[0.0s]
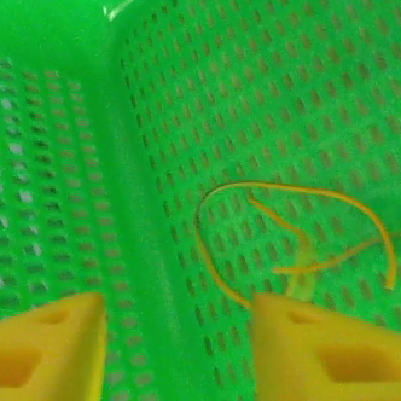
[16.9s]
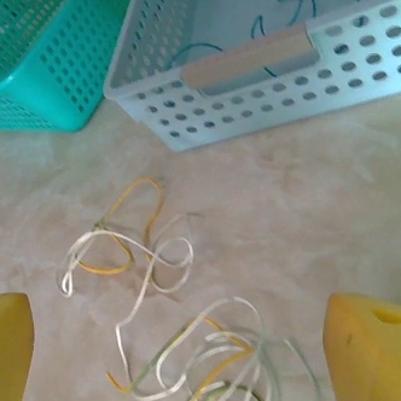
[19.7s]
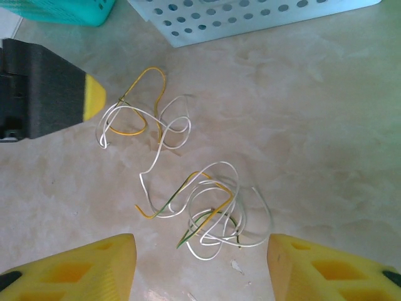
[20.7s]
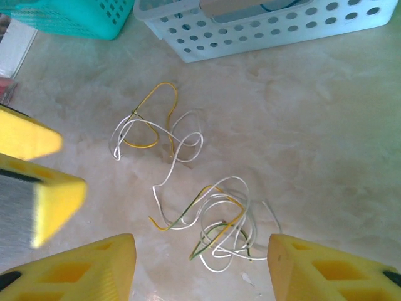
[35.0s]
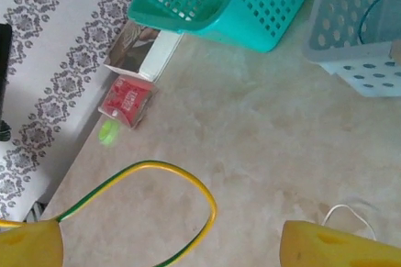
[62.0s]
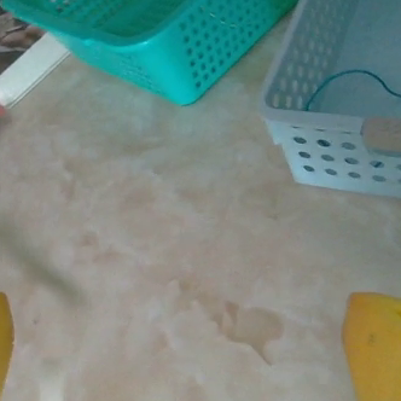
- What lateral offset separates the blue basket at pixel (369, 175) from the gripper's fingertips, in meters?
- 0.119 metres right
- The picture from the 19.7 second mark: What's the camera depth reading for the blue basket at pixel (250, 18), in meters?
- about 0.219 metres
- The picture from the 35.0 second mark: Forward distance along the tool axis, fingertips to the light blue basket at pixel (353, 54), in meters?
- about 0.153 metres
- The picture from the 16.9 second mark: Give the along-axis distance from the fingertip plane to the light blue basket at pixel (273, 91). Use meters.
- about 0.221 metres
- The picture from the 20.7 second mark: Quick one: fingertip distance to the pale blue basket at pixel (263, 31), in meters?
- about 0.199 metres
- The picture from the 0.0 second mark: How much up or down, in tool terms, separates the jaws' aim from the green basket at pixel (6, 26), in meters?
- 0.024 metres up
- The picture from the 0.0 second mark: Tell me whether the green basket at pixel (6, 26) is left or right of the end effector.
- left
